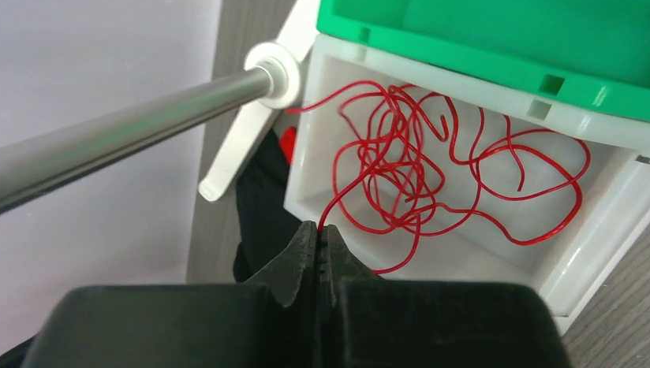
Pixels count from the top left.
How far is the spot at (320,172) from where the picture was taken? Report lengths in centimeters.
about 24.1 cm
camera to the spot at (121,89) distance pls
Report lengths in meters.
about 0.365 m
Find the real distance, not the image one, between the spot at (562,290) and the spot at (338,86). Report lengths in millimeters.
about 168 mm
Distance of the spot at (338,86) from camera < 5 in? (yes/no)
no
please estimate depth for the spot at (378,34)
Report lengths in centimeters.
about 17.0 cm
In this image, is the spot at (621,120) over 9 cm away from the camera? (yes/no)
yes
